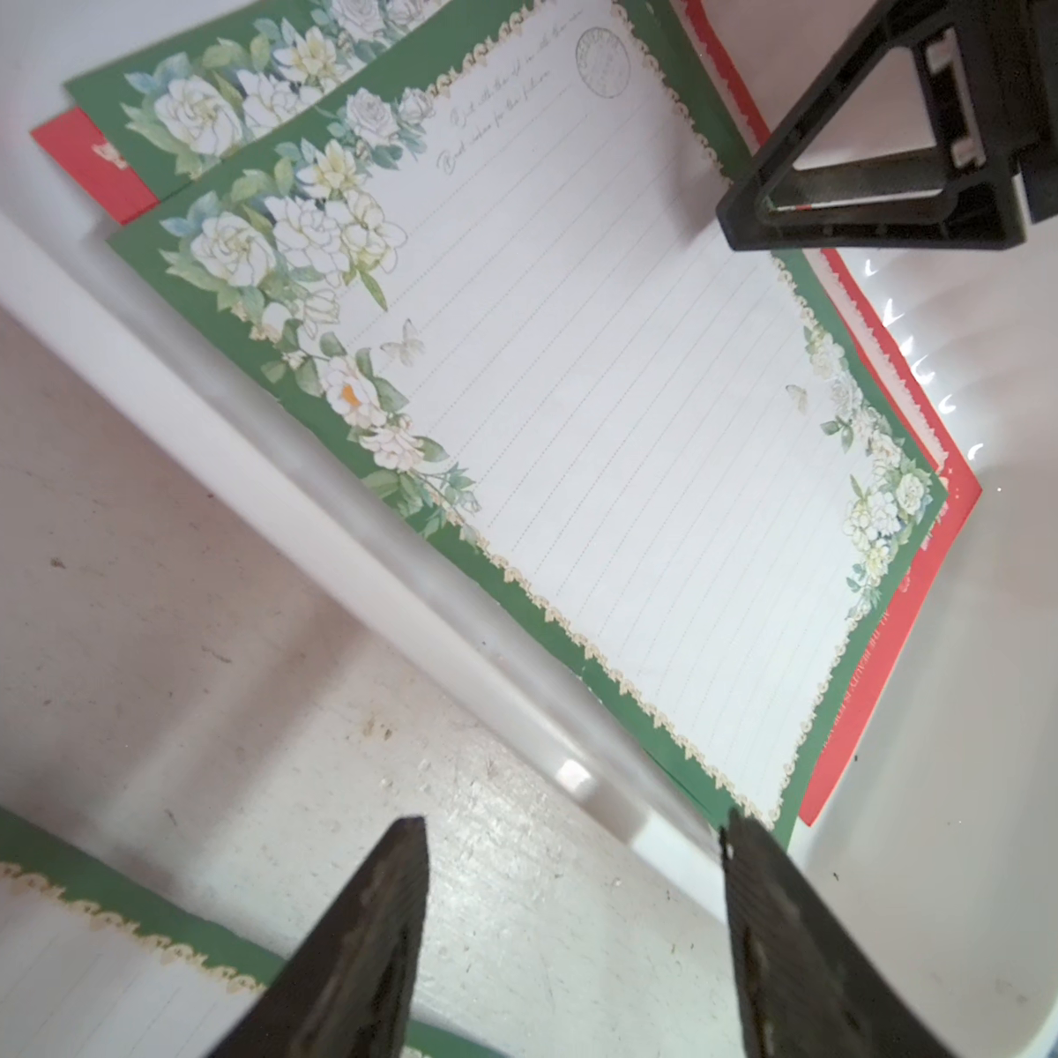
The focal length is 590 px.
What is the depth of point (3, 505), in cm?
12.4
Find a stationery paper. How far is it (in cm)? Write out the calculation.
Location: (595, 394)
Endpoints: (344, 84), (885, 602)
Size in pixels = √((885 − 344)² + (602 − 84)²) = 749 px
Physical size ≈ 25.3 cm
Depth = focal length × physical size ÷ size in pixels = 590 × 25.3 ÷ 749 = 19.9 cm
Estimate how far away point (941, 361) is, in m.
0.26
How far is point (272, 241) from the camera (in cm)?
14.8
